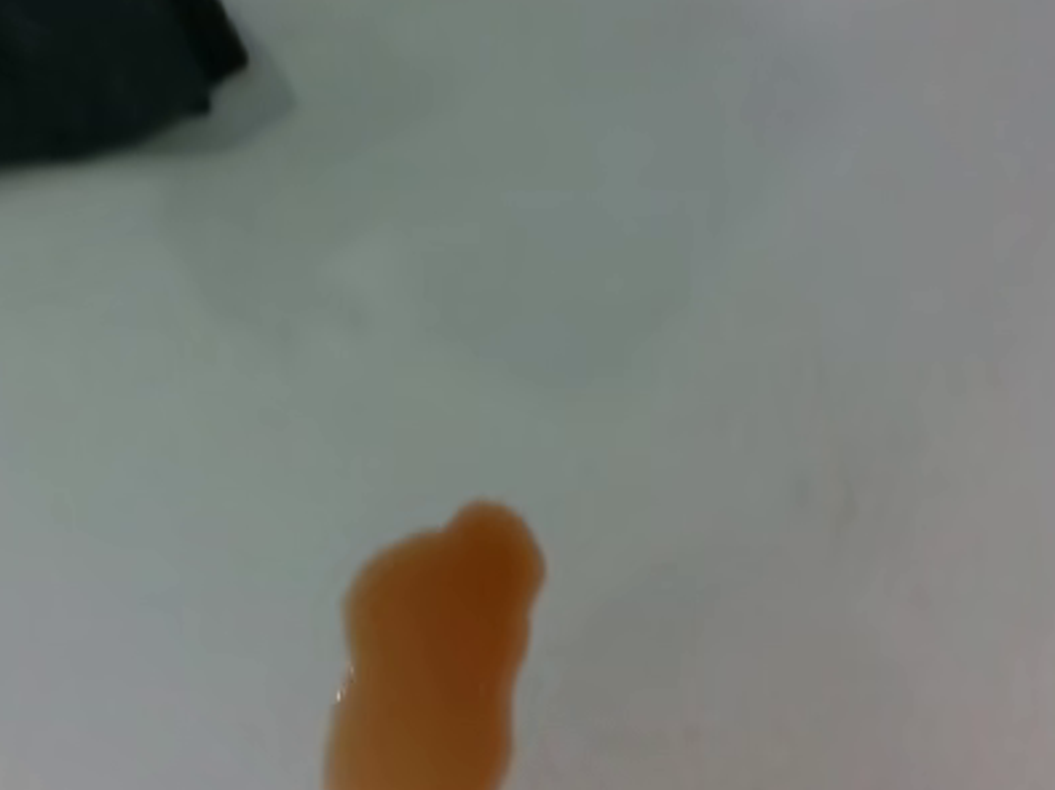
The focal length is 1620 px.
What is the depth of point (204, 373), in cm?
35.4
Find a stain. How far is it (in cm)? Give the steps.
Location: (435, 611)
Endpoints: (352, 660), (509, 691)
Size in the image = √((509 − 352)² + (691 − 660)²) = 160 px
Real size ≈ 3.2 cm
Depth = focal length × real size / size in the image = 1620 × 3.2 / 160 = 32.4 cm
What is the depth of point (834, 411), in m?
0.336
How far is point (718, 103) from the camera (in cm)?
37.0
